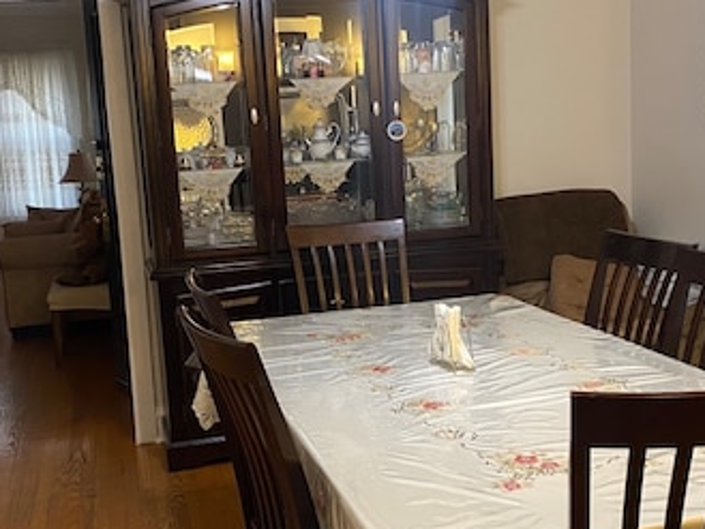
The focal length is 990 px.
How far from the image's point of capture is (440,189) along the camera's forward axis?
4.03m

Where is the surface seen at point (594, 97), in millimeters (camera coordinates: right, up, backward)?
(1090, 750, -4475)

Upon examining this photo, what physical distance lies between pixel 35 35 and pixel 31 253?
3752 millimetres

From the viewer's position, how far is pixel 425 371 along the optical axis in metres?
2.27

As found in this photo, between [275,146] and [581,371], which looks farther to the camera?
[275,146]

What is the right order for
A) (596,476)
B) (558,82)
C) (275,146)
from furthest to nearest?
(558,82), (275,146), (596,476)

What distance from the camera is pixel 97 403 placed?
4.82 m

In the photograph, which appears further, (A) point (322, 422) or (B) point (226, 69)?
(B) point (226, 69)

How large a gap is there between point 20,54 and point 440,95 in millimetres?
6581

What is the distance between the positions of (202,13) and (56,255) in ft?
10.3

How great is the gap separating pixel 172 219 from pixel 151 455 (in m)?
0.98

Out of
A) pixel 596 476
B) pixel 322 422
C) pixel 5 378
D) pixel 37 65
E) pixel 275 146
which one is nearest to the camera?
pixel 596 476

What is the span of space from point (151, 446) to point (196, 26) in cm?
169

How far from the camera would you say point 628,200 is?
453 centimetres

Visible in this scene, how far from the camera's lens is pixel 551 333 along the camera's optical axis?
8.49 feet

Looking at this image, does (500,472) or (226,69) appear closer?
(500,472)

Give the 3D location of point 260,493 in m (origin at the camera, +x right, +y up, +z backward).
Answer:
(-0.18, -0.44, -1.90)

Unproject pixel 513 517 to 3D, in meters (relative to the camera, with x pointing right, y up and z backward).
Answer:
(0.23, -0.37, -1.43)

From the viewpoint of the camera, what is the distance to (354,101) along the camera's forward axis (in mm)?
3900

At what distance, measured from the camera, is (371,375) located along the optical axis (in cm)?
225

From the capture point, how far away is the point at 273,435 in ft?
5.37

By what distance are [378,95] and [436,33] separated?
0.37m

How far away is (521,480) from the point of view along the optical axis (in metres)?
1.56
